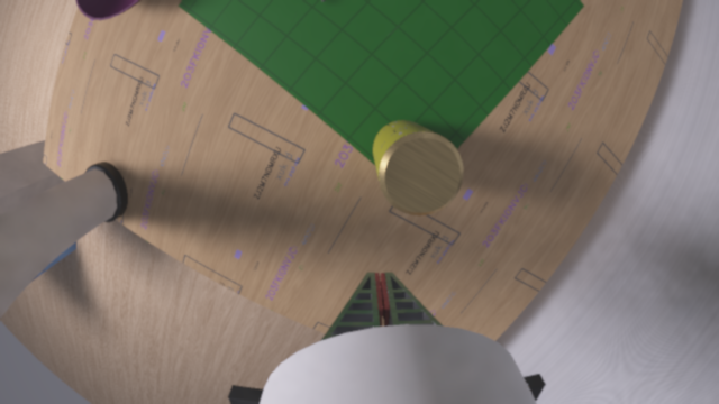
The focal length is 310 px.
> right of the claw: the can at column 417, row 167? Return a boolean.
true
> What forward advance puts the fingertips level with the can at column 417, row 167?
0.094 meters
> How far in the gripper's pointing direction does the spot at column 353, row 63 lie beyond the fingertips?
0.215 meters
